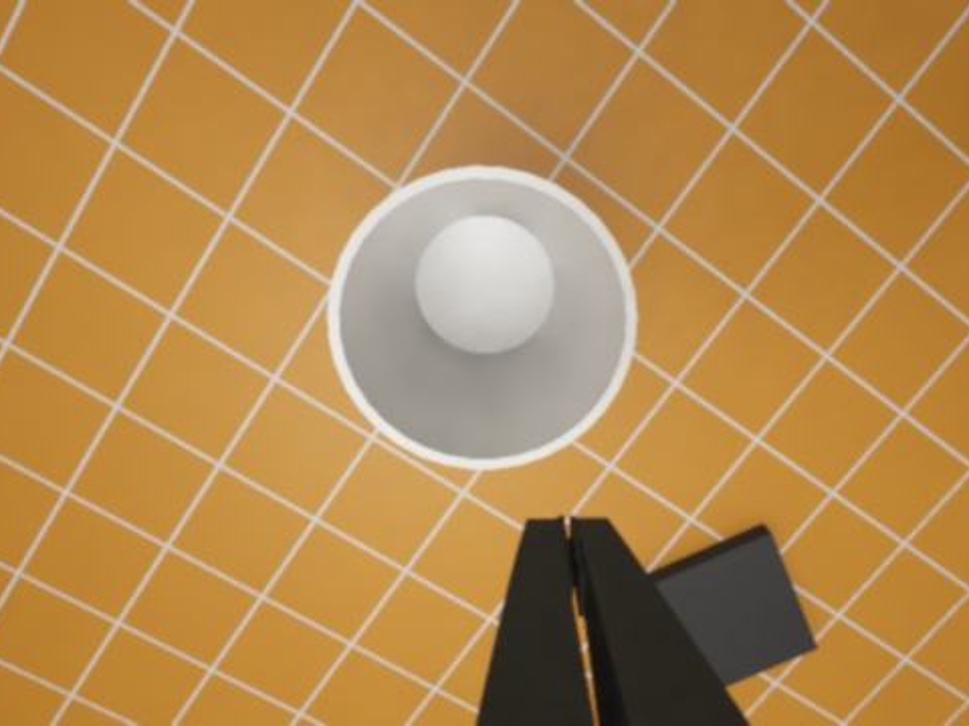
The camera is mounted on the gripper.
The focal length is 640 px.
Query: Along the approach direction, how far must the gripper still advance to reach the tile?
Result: 14.6 cm.
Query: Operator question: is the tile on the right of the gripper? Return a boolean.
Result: True
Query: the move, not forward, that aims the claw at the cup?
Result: 2.6 cm left / 2.6 cm up.
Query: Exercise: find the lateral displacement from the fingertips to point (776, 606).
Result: 11.4 cm right.
